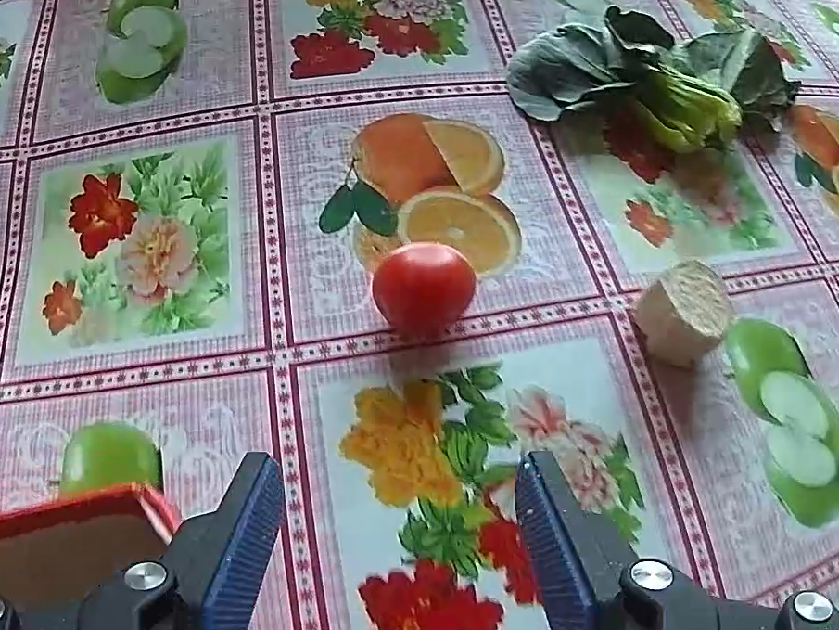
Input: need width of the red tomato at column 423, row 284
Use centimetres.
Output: 3.2 centimetres
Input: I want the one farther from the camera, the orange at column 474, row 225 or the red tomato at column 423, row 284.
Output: the orange
